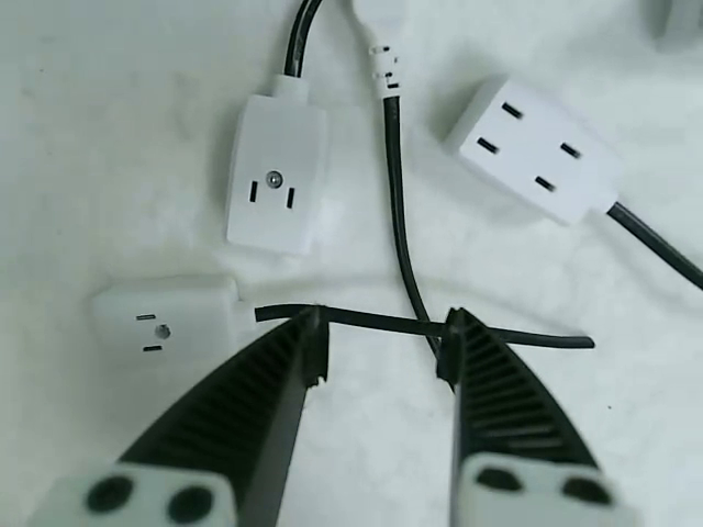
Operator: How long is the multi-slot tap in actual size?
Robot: 2 in
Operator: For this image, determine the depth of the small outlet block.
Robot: 7 in
